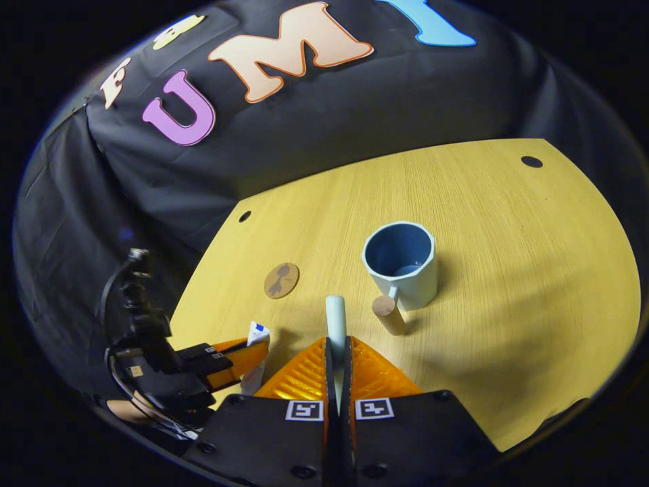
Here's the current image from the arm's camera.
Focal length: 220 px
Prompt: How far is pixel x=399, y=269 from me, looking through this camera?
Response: Close to 11.0 in.

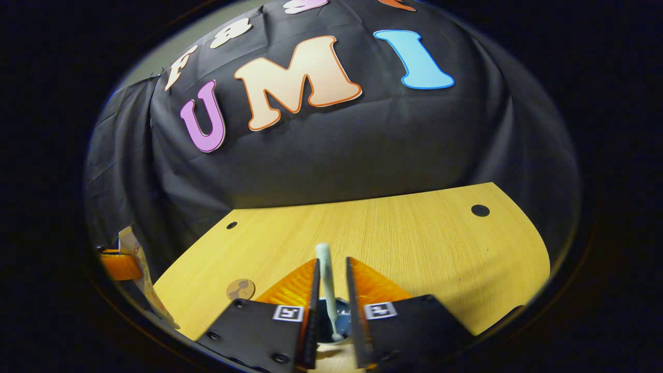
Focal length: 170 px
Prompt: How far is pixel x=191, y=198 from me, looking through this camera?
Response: Close to 22.6 in.

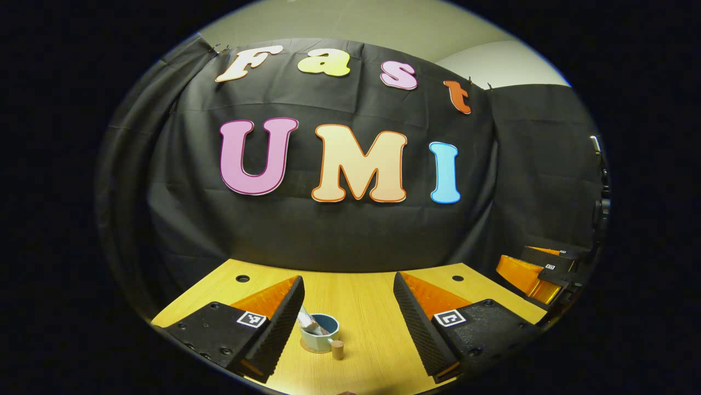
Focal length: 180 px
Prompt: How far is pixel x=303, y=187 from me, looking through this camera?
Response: Close to 22.9 in.

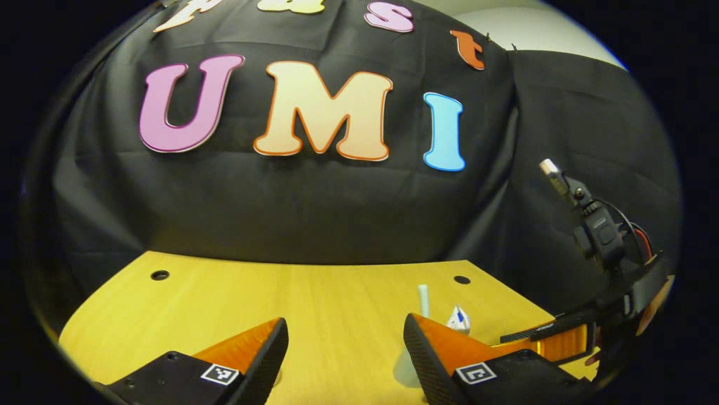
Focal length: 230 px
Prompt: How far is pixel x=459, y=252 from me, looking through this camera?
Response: Close to 32.4 in.

